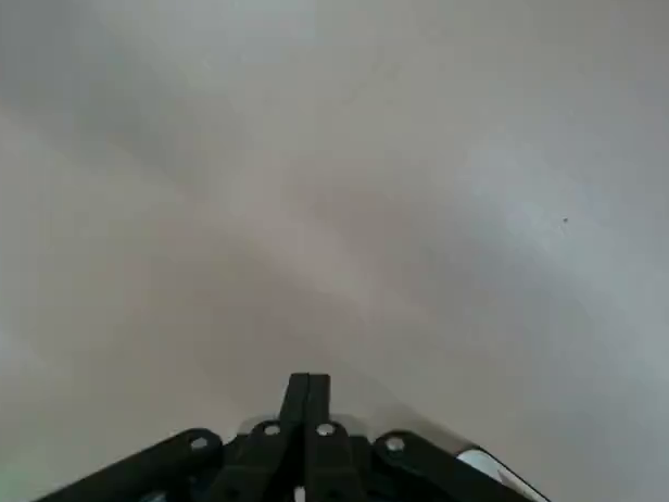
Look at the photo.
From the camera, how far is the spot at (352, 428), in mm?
roughly 377mm
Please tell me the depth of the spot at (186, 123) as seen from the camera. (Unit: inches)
roughly 11.1in
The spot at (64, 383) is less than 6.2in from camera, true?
no
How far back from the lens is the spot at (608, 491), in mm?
roughly 404mm
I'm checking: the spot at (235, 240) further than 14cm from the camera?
yes
